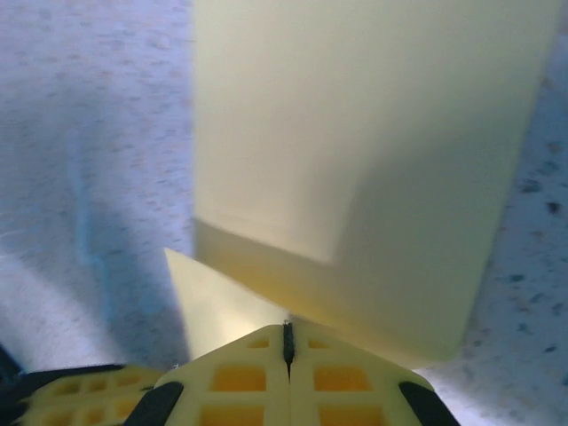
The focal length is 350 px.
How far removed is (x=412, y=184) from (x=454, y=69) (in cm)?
2.6

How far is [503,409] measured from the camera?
82mm

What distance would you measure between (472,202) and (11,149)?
0.277 m

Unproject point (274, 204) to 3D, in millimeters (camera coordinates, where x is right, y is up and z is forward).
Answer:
(-3, 4, 109)

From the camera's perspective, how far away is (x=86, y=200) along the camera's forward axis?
18.4 centimetres

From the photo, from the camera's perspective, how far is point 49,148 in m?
0.197

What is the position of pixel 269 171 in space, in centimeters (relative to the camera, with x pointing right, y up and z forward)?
(-0.5, 1.4, 10.8)

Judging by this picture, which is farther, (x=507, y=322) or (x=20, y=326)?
(x=20, y=326)

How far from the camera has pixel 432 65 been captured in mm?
75

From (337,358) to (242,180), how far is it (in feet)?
0.213

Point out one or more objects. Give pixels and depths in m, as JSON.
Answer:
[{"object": "folded layers", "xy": [355, 133], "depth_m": 0.089}]

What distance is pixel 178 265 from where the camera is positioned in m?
0.145

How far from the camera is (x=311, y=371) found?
0.067m

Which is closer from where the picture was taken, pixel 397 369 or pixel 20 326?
pixel 397 369

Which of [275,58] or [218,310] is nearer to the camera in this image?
[275,58]

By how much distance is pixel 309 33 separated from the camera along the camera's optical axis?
0.295 ft

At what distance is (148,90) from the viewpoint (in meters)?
0.133

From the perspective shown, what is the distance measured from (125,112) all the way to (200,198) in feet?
0.177
